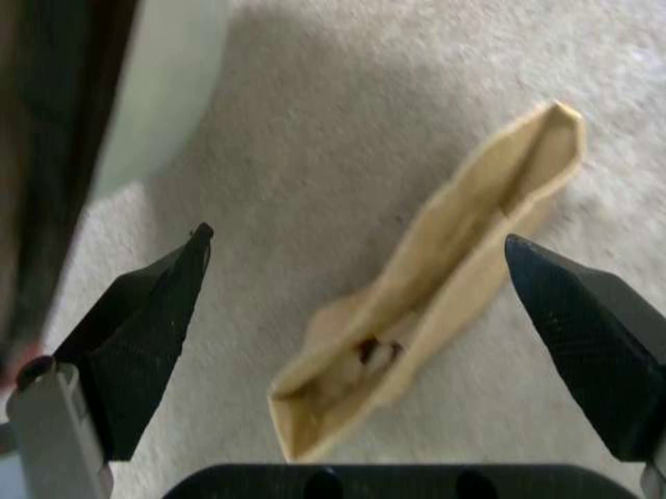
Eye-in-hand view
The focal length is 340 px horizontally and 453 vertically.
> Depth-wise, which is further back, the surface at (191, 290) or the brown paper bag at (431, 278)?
The brown paper bag at (431, 278) is further away.
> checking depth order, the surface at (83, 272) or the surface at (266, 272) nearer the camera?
The surface at (266, 272), it seems.
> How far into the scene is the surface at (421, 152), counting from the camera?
Somewhere near 0.288 m.
